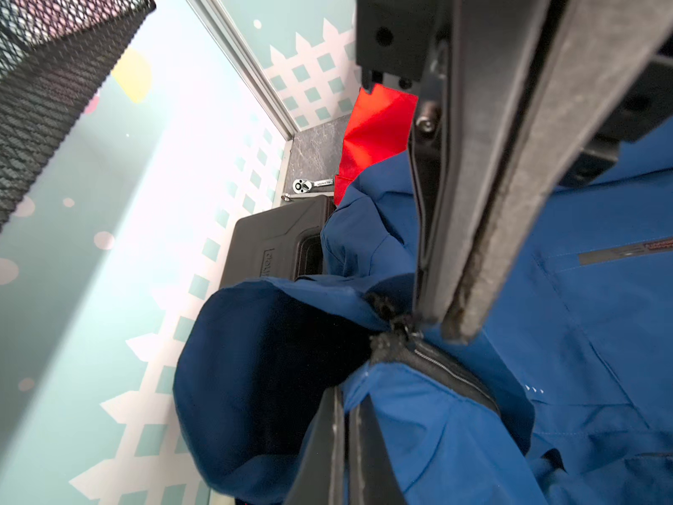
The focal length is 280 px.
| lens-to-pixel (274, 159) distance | 64.9 cm |
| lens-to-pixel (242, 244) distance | 46.9 cm |
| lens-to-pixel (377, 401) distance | 9.9 cm |
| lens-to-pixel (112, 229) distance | 34.0 cm |
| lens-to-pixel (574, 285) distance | 28.0 cm |
